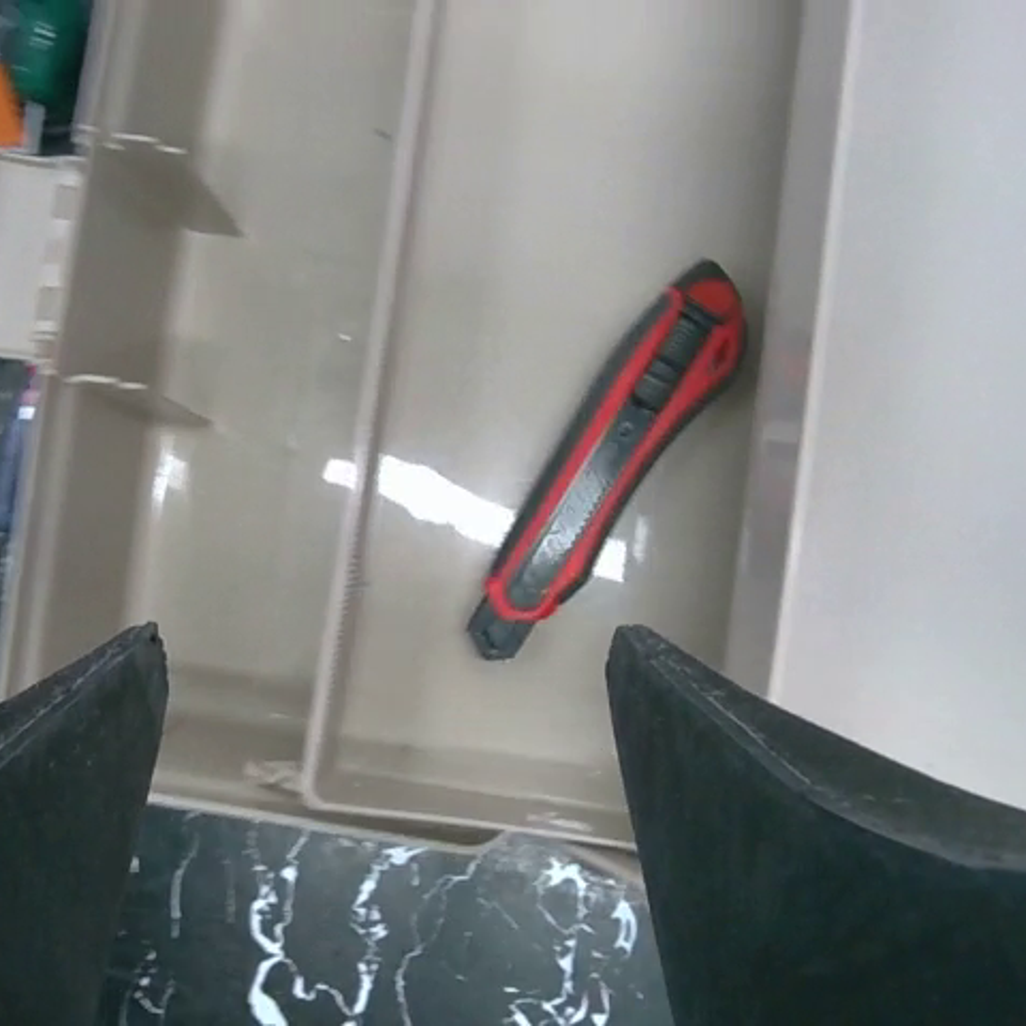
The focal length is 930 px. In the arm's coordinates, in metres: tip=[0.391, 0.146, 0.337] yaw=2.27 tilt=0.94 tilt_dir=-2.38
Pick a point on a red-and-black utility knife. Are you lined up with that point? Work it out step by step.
Red-and-black utility knife: at (670, 372)
Spot straight below the gripper: (425, 610)
Gap right in the picture ≈ 0.084 m
Gap up in the picture ≈ 0.082 m
Picture right, in the arm's axes = (cos(yaw), sin(yaw)) = (cos(2.27), sin(2.27)) = (-0.644, 0.765)
Picture up, in the arm's axes = (-sin(yaw), cos(yaw)) = (-0.765, -0.644)
Move = gap right × picture right + gap up × picture up = 0.084 × (-0.644, 0.765) + 0.082 × (-0.765, -0.644) = (-0.117, 0.011) m
New position = tip + move = (0.391, 0.146) + (-0.117, 0.011) = (0.274, 0.157) m
Length of the move = √((-0.117)² + 0.011²) = 0.118 m
Lined up (within 0.02 m)? 0.118 ≥ 0.02, so no
